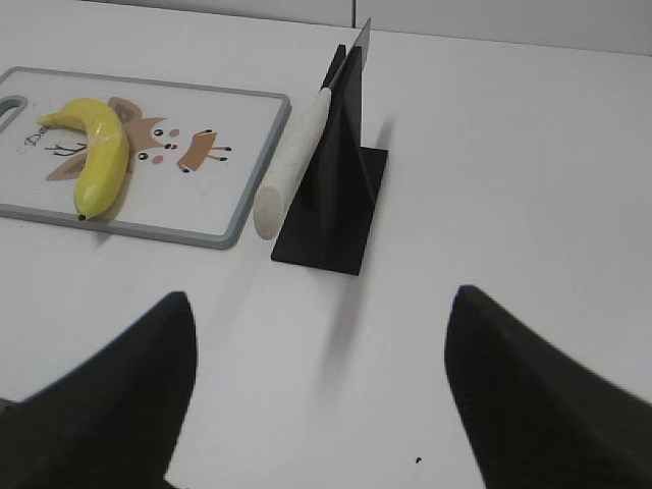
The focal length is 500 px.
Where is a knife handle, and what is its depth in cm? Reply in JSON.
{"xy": [281, 180], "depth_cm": 28.5}
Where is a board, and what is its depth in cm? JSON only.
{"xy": [202, 142], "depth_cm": 52.3}
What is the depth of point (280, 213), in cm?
28.1
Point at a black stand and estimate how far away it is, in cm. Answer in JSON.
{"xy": [324, 231], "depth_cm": 39.3}
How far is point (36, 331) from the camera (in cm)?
39.5
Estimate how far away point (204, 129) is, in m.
0.535
